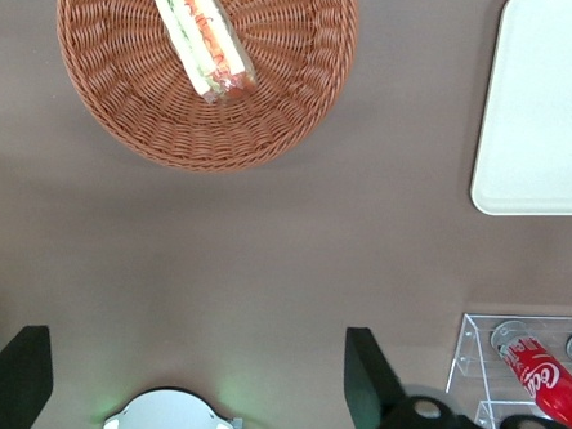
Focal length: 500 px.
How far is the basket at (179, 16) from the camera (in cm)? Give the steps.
Physical size ~ 28.8 cm
Edges: (58, 16), (356, 16)
Size in the image = 356 - 58 = 298 px
Distance from the camera = focal length * physical size / size in the image = 500 * 28.8 / 298 = 48.3 cm
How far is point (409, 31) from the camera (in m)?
0.540
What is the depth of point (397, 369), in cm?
70.2
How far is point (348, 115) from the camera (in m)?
0.573
